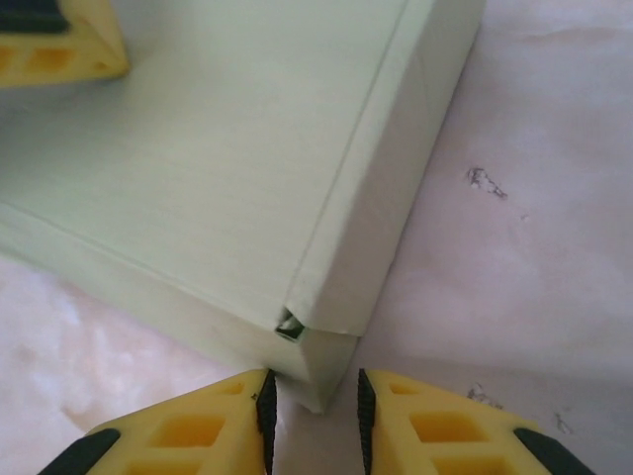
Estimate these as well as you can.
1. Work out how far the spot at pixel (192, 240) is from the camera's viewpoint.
The range from the camera to the spot at pixel (192, 240) is 0.079 m.
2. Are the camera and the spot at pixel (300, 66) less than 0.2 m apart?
Yep
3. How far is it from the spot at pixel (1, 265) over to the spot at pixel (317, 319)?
A string stretched from the spot at pixel (1, 265) to the spot at pixel (317, 319) would measure 0.155 m.
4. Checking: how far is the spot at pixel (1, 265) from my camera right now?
From the look of it, the spot at pixel (1, 265) is 0.157 m from the camera.
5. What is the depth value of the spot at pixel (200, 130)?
The spot at pixel (200, 130) sits 0.086 m from the camera.
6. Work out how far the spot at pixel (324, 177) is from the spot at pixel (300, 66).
Taking depth into account, the spot at pixel (324, 177) and the spot at pixel (300, 66) are 0.026 m apart.
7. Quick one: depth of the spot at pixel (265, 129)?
In this image, the depth of the spot at pixel (265, 129) is roughly 0.080 m.
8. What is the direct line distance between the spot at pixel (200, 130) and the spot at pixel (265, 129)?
Measured point to point, the spot at pixel (200, 130) and the spot at pixel (265, 129) are 0.016 m apart.
